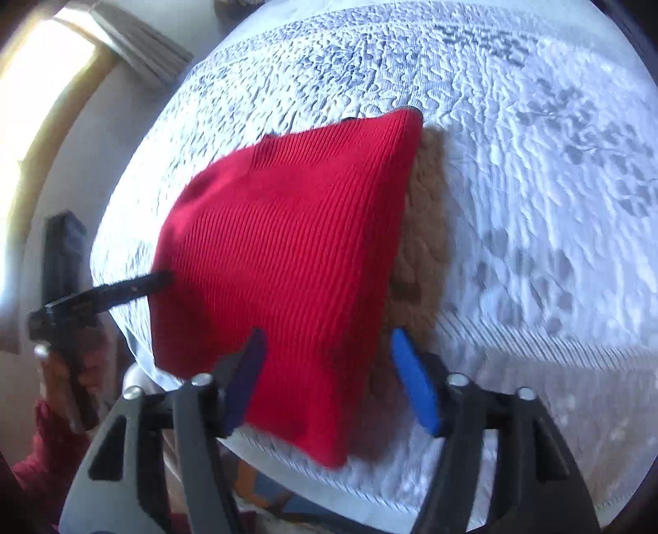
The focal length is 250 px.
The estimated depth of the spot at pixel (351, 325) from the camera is 0.139 meters.
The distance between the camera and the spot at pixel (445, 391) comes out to 0.072 meters.
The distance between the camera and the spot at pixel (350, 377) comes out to 0.142 meters.
